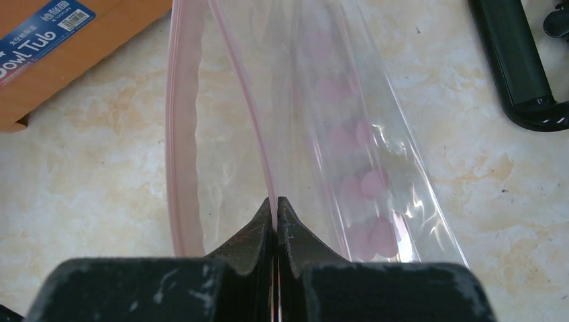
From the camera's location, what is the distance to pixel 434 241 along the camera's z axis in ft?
0.732

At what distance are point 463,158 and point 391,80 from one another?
82mm

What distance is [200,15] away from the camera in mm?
257

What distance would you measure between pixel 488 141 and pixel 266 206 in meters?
0.192

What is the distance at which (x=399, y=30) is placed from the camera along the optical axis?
233mm

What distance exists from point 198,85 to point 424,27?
0.637 feet

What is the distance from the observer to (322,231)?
23.6 cm

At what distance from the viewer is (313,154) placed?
24.0 cm

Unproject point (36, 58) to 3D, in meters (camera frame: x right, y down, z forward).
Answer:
(-0.174, -0.074, 0.201)

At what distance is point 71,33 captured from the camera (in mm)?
199

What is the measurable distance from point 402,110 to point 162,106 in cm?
20.5

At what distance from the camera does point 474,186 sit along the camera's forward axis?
221 mm

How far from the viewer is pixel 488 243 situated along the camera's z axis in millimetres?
218

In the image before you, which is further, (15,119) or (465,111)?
(15,119)

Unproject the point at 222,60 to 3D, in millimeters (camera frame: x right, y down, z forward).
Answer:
(-55, -89, 253)

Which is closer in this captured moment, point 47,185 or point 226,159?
point 226,159

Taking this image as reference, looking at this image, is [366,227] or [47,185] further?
[47,185]

